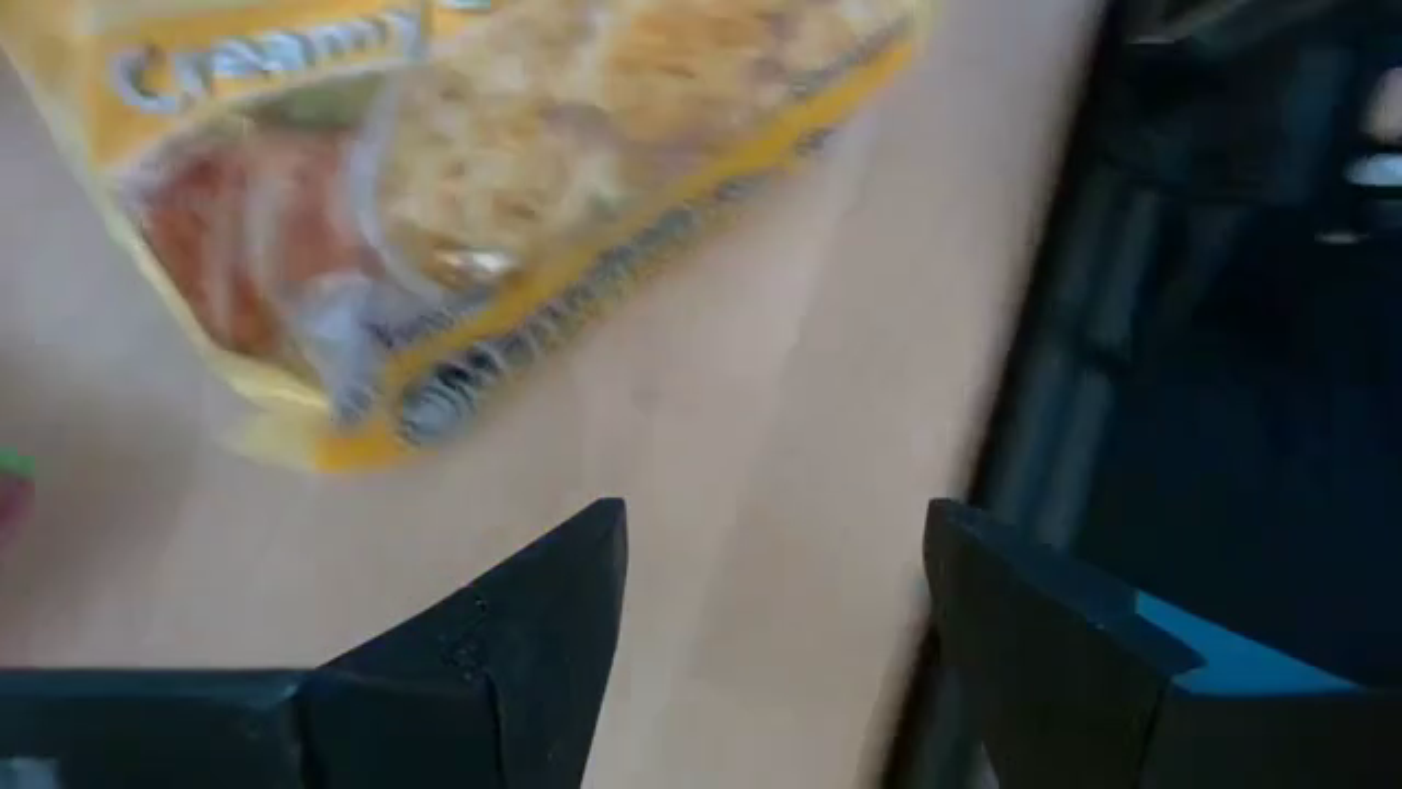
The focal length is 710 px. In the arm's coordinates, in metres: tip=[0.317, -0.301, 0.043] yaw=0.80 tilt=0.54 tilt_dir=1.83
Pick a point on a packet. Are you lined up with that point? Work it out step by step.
Packet: at (504, 178)
Going straight down, the gripper lands at: (681, 510)
Offset right in the image ≈ -0.041 m
Offset up in the image ≈ 0.058 m
Image right, in the arm's axes = (cos(yaw), sin(yaw)) = (cos(0.80), sin(0.80)) = (0.697, 0.717)
Image up, in the arm's axes = (-sin(yaw), cos(yaw)) = (-0.717, 0.697)
Move = offset right × image right + offset up × image up = -0.041 × (0.697, 0.717) + 0.058 × (-0.717, 0.697) = (-0.070, 0.011) m
Target = tip + move = (0.317, -0.301) + (-0.070, 0.011) = (0.247, -0.290) m
Distance to move = √((-0.070)² + 0.011²) = 0.071 m
Lined up (within 0.02 m)? 0.071 ≥ 0.02, so no
